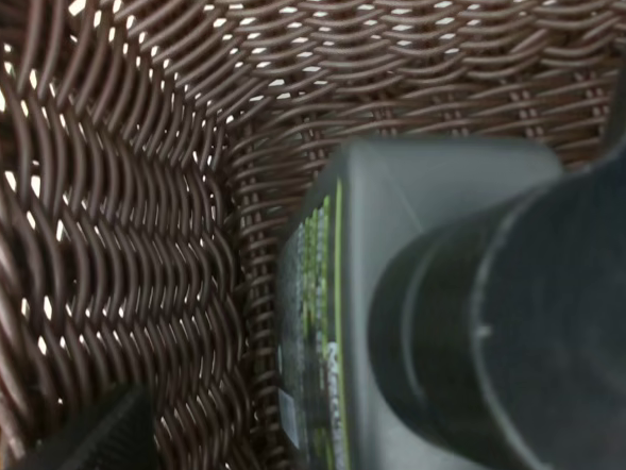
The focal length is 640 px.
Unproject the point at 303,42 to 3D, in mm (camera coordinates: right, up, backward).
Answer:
(-3, 54, -181)

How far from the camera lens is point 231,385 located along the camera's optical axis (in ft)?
0.613

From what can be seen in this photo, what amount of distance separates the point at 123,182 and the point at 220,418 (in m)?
0.071

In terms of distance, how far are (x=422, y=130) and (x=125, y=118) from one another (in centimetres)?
8.6

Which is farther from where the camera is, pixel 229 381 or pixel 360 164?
pixel 229 381

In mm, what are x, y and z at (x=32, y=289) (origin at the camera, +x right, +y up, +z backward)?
(-52, -10, -122)

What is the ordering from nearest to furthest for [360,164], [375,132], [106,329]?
[360,164] < [106,329] < [375,132]

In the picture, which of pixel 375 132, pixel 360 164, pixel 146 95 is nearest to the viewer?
pixel 360 164

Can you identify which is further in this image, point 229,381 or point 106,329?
point 229,381

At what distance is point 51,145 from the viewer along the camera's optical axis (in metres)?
0.134

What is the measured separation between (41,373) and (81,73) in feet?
0.220

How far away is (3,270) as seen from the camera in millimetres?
117

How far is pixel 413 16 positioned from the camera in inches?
6.90

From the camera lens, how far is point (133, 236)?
15.8 centimetres

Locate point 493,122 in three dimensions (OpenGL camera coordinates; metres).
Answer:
(0.054, 0.033, -0.193)

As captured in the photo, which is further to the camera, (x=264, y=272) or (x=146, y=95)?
(x=264, y=272)

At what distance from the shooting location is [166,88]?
0.576 ft

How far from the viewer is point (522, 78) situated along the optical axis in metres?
0.194

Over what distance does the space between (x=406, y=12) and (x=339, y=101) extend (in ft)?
0.117

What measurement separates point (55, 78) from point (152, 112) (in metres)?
0.034

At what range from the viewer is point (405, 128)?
197mm

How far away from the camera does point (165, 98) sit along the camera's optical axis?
0.577 feet
